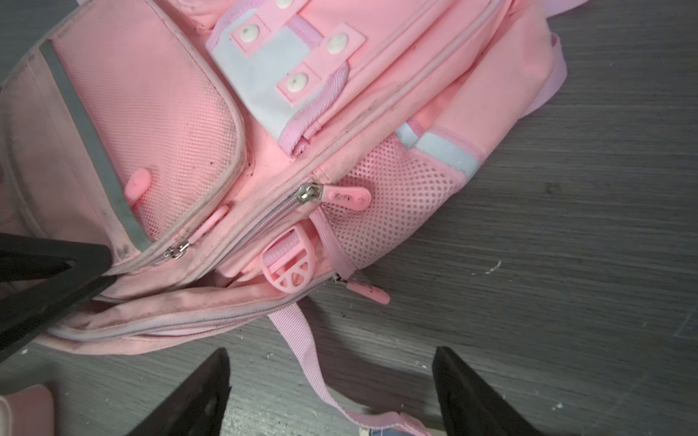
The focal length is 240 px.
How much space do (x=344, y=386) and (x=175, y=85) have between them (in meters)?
0.218

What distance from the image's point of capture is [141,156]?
163mm

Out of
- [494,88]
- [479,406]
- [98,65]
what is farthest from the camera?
[98,65]

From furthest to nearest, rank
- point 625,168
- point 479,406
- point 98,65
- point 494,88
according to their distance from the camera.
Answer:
point 98,65 → point 625,168 → point 494,88 → point 479,406

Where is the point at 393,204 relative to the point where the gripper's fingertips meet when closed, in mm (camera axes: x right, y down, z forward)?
(31, -58, 33)

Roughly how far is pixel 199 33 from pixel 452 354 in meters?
0.248

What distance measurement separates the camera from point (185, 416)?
6.6 cm

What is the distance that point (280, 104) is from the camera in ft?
0.462

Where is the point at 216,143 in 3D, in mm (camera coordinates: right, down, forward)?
(-71, -43, 148)

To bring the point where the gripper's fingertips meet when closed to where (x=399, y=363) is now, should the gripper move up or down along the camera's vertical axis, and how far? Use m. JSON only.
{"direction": "down", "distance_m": 0.033}

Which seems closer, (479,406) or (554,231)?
(479,406)

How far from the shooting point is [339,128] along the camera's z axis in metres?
0.131

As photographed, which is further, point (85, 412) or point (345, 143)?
point (85, 412)

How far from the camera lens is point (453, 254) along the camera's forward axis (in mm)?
158

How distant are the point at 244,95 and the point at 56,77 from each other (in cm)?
17.4

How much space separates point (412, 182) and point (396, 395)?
12.0 cm

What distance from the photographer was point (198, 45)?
17.8cm

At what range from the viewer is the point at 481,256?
0.154 meters

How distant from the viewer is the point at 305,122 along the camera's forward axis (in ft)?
0.431

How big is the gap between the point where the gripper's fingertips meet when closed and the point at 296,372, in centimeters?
8.6

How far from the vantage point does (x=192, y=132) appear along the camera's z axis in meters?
0.155

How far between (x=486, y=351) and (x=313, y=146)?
0.489ft

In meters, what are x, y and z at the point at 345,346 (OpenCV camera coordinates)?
(0.007, 0.078, 0.160)

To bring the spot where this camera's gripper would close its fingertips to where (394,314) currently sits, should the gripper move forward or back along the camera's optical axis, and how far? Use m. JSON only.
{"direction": "forward", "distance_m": 0.064}

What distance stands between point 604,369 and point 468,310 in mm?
69

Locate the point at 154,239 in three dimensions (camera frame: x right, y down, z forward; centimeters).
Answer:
(-11.0, 1.1, 14.9)
